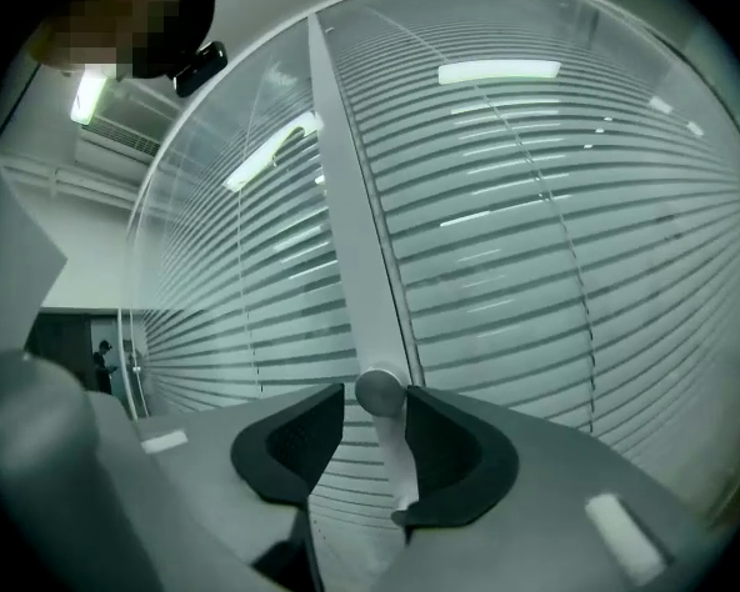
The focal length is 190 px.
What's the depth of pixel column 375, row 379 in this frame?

Around 102 mm.

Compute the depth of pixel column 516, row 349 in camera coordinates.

Roughly 104 mm from the viewpoint.

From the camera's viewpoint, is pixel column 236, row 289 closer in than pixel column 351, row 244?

No

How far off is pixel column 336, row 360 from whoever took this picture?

That's 160 mm.

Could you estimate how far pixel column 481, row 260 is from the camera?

Somewhere near 117 mm.

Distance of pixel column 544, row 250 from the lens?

Its depth is about 101 mm.

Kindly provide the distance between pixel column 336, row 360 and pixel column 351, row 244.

roughly 99 mm

